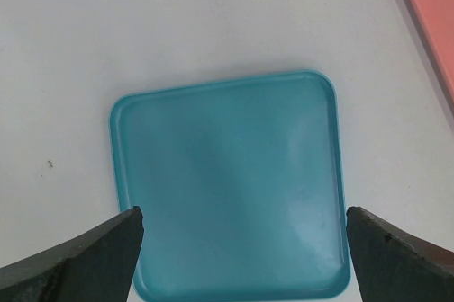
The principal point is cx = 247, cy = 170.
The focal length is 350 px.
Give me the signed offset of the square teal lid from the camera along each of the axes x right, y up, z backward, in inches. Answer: [-0.6, 0.1, -11.5]
